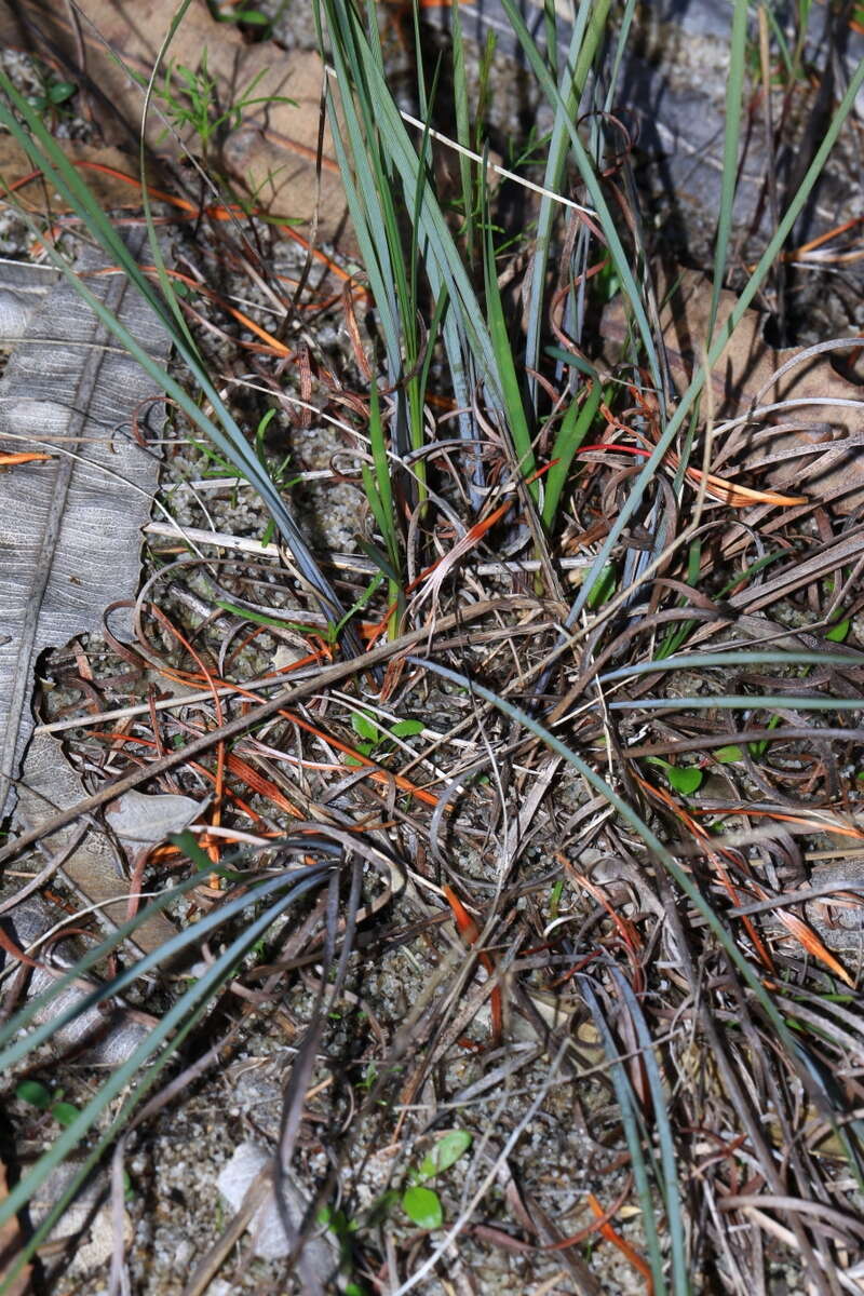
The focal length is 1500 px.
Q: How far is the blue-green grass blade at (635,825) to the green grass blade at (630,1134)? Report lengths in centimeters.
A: 5.6
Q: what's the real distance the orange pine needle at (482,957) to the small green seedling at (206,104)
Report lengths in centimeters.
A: 22.7
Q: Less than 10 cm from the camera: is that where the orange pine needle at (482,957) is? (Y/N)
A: N
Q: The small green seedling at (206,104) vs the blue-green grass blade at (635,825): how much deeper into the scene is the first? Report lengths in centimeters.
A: 10.0
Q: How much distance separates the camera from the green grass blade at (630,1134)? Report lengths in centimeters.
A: 27.2
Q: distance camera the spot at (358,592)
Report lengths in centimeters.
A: 34.6
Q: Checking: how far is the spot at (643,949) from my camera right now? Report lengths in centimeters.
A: 30.7
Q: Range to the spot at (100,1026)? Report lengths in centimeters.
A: 29.4
